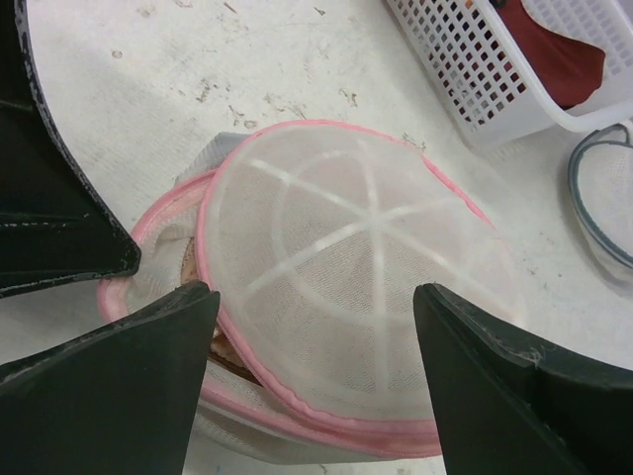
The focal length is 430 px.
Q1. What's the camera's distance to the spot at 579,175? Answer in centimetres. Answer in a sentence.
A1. Measured from the camera, the spot at 579,175 is 46.1 centimeters away.

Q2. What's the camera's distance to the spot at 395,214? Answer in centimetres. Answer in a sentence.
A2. Measured from the camera, the spot at 395,214 is 19.1 centimeters away.

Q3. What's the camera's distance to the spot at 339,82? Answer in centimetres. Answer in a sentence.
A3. Measured from the camera, the spot at 339,82 is 38.1 centimeters away.

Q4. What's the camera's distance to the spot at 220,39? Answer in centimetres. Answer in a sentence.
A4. Measured from the camera, the spot at 220,39 is 33.8 centimeters away.

